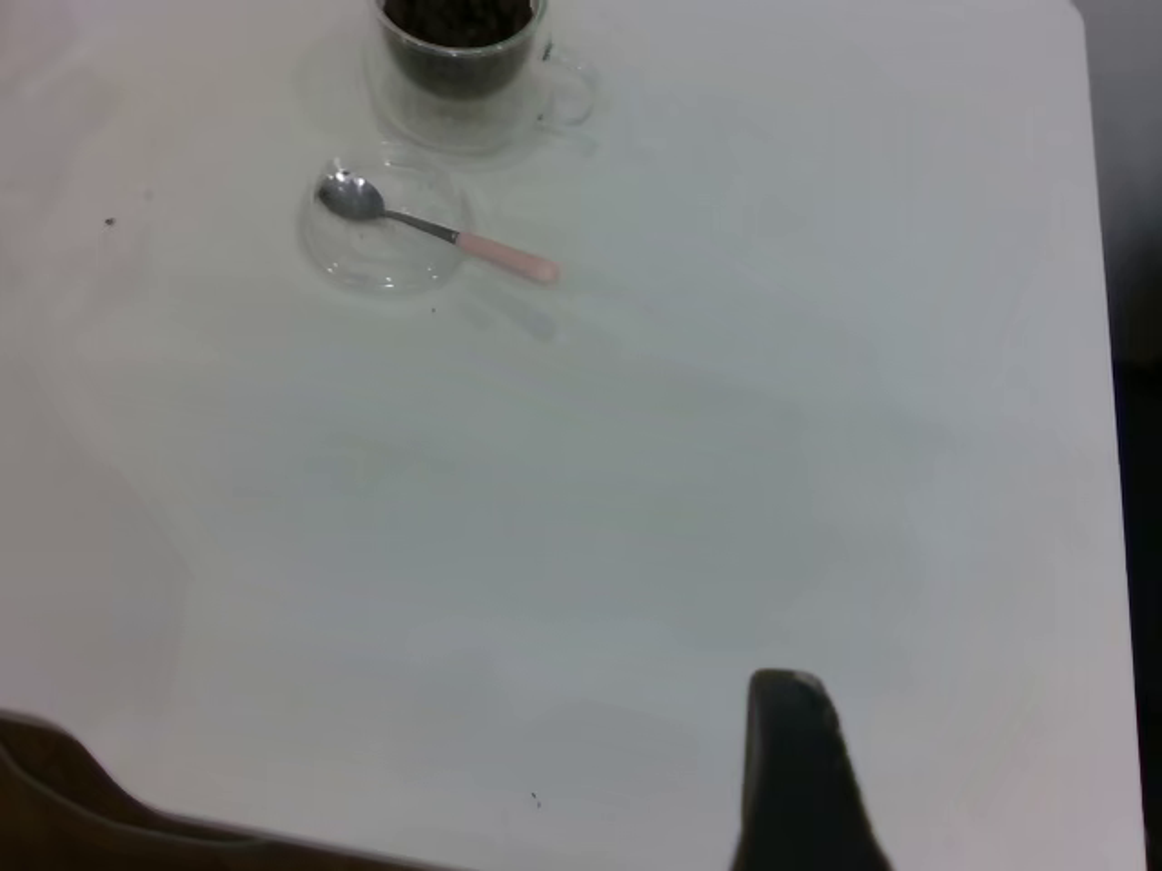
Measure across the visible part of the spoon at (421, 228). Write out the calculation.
Physical size ≈ 12.7 cm
Edge pixels: (319, 183), (543, 283)
Size in the image = √((543 - 319)² + (283 - 183)²) = 245 px
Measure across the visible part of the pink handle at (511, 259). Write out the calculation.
Physical size ≈ 5.6 cm
Edge pixels: (457, 239), (557, 277)
Size in the image = √((557 - 457)² + (277 - 239)²) = 107 px
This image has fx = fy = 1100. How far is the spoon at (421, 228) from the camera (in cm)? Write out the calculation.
Depth = focal length · physical size / size in the image = 1100 · 12.7 / 245 = 57.0 cm
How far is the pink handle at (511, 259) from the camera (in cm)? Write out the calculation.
Depth = focal length · physical size / size in the image = 1100 · 5.6 / 107 = 57.6 cm
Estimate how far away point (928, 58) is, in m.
0.667
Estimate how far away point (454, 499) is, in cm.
50.2
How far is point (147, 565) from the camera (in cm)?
47.4
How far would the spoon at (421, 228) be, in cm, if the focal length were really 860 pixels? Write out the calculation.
Depth = focal length · physical size / size in the image = 860 · 12.7 / 245 = 44.6 cm
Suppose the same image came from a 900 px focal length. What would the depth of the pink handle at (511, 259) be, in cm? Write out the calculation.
Depth = focal length · physical size / size in the image = 900 · 5.6 / 107 = 47.1 cm
